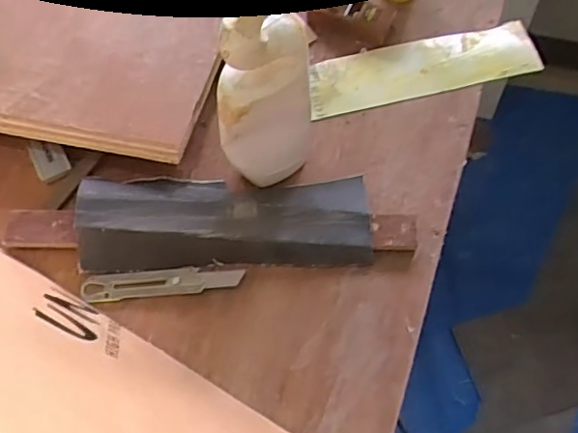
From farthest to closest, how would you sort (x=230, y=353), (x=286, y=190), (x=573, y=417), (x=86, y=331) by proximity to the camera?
(x=573, y=417), (x=286, y=190), (x=230, y=353), (x=86, y=331)

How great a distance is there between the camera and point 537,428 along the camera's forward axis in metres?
1.254

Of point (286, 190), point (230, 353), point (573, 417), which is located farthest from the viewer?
point (573, 417)

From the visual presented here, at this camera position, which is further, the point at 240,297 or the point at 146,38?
the point at 146,38

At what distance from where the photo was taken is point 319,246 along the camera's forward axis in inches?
23.88

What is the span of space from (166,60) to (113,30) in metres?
0.090

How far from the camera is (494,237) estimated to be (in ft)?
4.981

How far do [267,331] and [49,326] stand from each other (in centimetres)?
20.9

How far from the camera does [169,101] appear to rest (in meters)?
0.637

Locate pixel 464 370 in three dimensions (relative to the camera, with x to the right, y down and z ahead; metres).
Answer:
(0.399, 0.350, 1.320)

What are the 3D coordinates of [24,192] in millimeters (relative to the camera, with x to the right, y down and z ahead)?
(-304, -27, 668)

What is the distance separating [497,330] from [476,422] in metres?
0.220

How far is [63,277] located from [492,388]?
0.990 m

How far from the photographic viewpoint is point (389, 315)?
0.603 m

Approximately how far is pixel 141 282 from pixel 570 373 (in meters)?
1.066

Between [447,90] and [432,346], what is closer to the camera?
[447,90]

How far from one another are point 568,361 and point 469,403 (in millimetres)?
243

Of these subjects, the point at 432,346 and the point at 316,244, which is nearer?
the point at 316,244

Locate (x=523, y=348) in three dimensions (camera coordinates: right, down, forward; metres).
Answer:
(0.528, 0.297, 1.308)

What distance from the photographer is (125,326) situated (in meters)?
0.595

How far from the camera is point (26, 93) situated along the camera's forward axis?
2.170 feet

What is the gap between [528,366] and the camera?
50.27 inches

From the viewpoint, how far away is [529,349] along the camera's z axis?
1.301m
